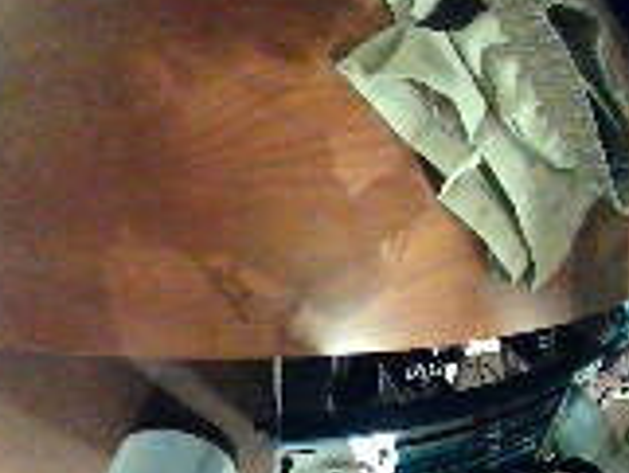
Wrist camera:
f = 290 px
Q: Say whether pixel (283, 56) is located less than 0.09 m from the camera that shot this.
A. Yes
B. No
A: B
Q: Say whether pixel (123, 388) is located less than 0.4 m from the camera that shot this.
A. No
B. Yes
A: A
Q: Say whether pixel (205, 306) is located less than 0.3 m from the camera that shot this.
A. Yes
B. No
A: A
Q: Say whether pixel (365, 213) is located less than 0.1 m from the camera that shot this.
A. Yes
B. No
A: B
Q: Say whether pixel (423, 166) is located less than 0.44 m from the camera that shot this.
A. No
B. Yes
A: B
Q: Say whether pixel (228, 220) is located less than 0.33 m from the camera that shot this.
A. Yes
B. No
A: A
Q: Work out how far pixel (123, 388) is from pixel (228, 220).
A. 1.11 m
B. 0.53 m
A: A
Q: Under 0.7 m from the camera, pixel (255, 439)?
A. Yes
B. No
A: B
